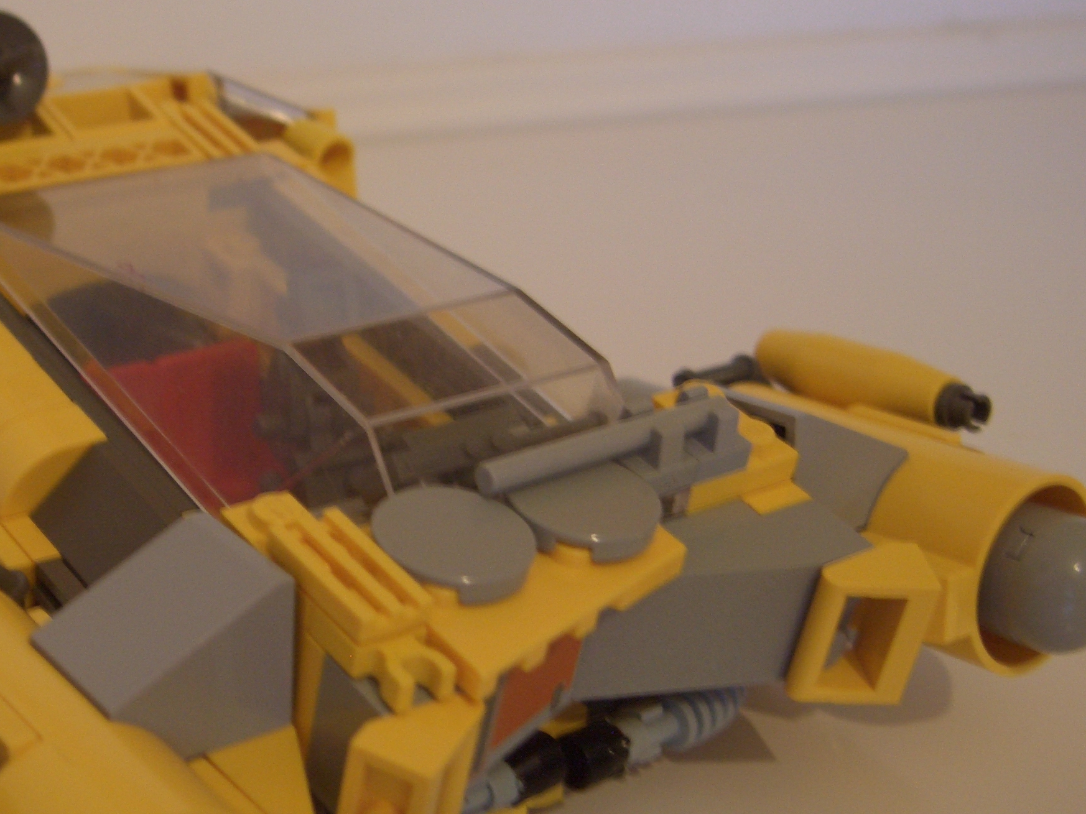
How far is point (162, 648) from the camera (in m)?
0.18
